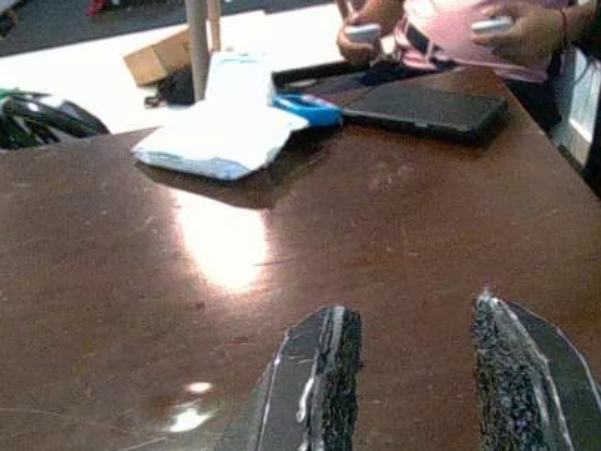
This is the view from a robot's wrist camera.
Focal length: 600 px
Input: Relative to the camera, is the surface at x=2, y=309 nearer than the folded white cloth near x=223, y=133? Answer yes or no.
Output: yes
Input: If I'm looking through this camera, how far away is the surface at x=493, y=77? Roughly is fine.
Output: roughly 0.63 metres
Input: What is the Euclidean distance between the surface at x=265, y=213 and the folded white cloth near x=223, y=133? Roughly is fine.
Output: roughly 0.11 metres
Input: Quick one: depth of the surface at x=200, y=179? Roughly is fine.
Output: roughly 0.57 metres
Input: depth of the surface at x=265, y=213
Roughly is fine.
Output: roughly 0.51 metres
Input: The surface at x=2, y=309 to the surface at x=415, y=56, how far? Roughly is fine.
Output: roughly 0.77 metres
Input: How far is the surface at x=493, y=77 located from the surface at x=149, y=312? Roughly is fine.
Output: roughly 0.43 metres
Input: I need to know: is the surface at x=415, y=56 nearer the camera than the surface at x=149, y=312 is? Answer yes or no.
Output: no
